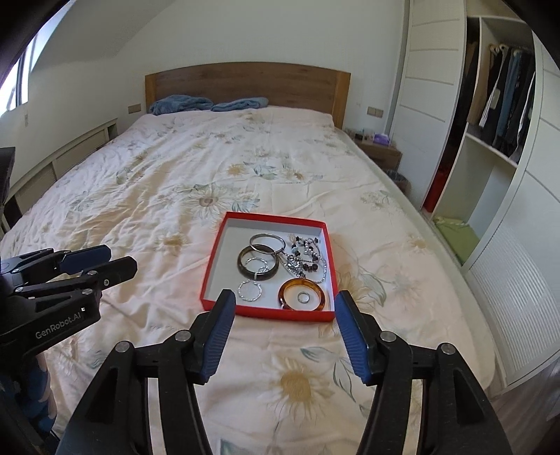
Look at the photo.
(1) what is distance of the point at (372,232) to the camera
Give it in m.
Solution: 0.463
(2) What's the straight distance from the point at (348,159) over to the point at (372,232)? Give it in m.
Solution: 0.537
(3) I want to know how far the point at (162,200) is from the camera. Give it in m.
Solution: 0.518
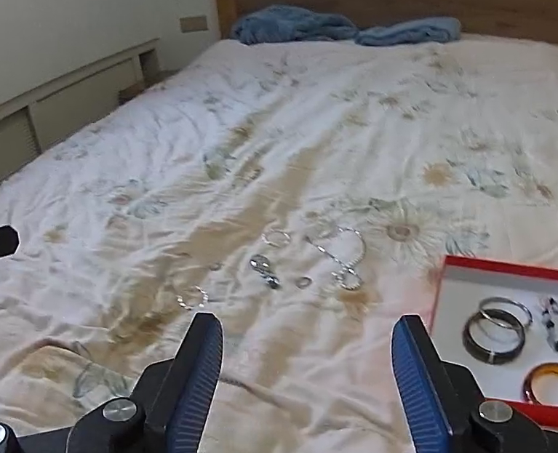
(4) what is distance of the point at (86,61) to the camera
Give it in m.
Solution: 1.922
(5) What's the straight distance from the point at (86,61) over to the point at (120,371)? Give it in m.
Solution: 1.875
(6) I want to know how far the point at (135,182) is from the camera. Give it in m.
Solution: 0.934
